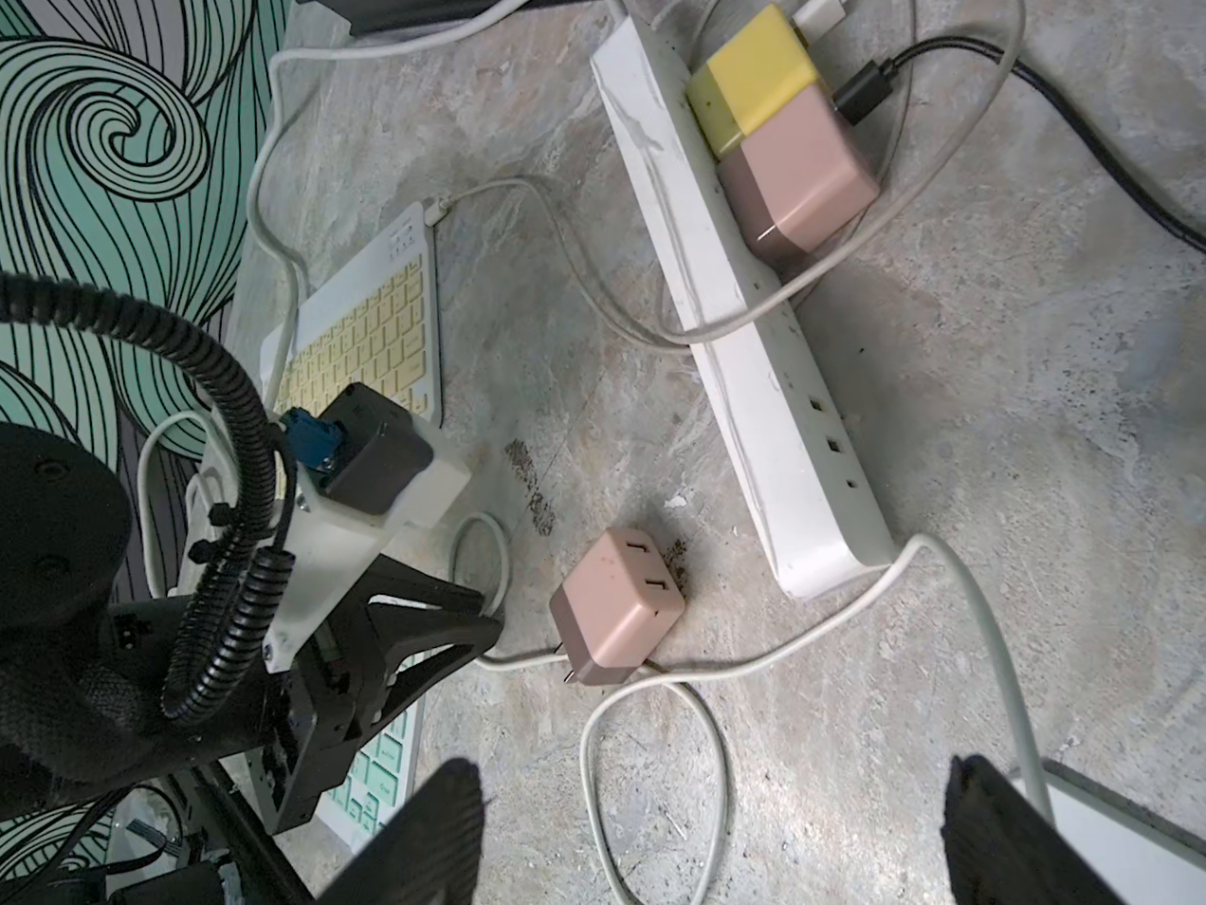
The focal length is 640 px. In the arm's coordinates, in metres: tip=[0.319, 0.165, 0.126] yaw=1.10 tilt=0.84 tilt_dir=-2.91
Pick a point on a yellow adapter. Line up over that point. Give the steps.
Yellow adapter: pixel (762, 69)
Where the gripper would land: (942, 660)
Gap right in the image ~ -0.049 m
Gap up in the image ~ 0.191 m
Image right, in the arm's axes = (cos(yaw), sin(yaw)) = (cos(1.10), sin(1.10)) = (0.454, 0.891)
Image up, in the arm's axes = (-sin(yaw), cos(yaw)) = (-0.891, 0.454)
Move = gap right * image right + gap up * image up = -0.049 * (0.454, 0.891) + 0.191 * (-0.891, 0.454) = (-0.192, 0.043) m
Target = tip + move = (0.319, 0.165) + (-0.192, 0.043) = (0.127, 0.208) m
Length of the move = sqrt((-0.192)**2 + 0.043**2) = 0.197 m
Lined up before moving (within 0.02 m)? 0.197 >= 0.02, so no
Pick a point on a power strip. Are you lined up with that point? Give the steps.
Power strip: pixel (813, 504)
Where the gripper would land: (942, 660)
Gap right in the image ~ -0.022 m
Gap up in the image ~ 0.044 m
Image right, in the arm's axes = (cos(yaw), sin(yaw)) = (cos(1.10), sin(1.10)) = (0.454, 0.891)
Image up, in the arm's axes = (-sin(yaw), cos(yaw)) = (-0.891, 0.454)
Move = gap right * image right + gap up * image up = -0.022 * (0.454, 0.891) + 0.044 * (-0.891, 0.454) = (-0.049, 0.000) m
Target = tip + move = (0.319, 0.165) + (-0.049, 0.000) = (0.270, 0.165) m
Length of the move = sqrt((-0.049)**2 + 0.000**2) = 0.049 m
Lined up (within 0.02 m)? 0.049 >= 0.02, so no
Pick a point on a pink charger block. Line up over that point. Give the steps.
Pink charger block: pixel (800, 184)
Where the gripper would land: (942, 660)
Gap right in the image ~ -0.033 m
Gap up in the image ~ 0.145 m
Image right, in the arm's axes = (cos(yaw), sin(yaw)) = (cos(1.10), sin(1.10)) = (0.454, 0.891)
Image up, in the arm's axes = (-sin(yaw), cos(yaw)) = (-0.891, 0.454)
Move = gap right * image right + gap up * image up = -0.033 * (0.454, 0.891) + 0.145 * (-0.891, 0.454) = (-0.144, 0.036) m
Target = tip + move = (0.319, 0.165) + (-0.144, 0.036) = (0.175, 0.201) m
Length of the move = sqrt((-0.144)**2 + 0.036**2) = 0.148 m
Lined up before moving (within 0.02 m)? 0.148 >= 0.02, so no
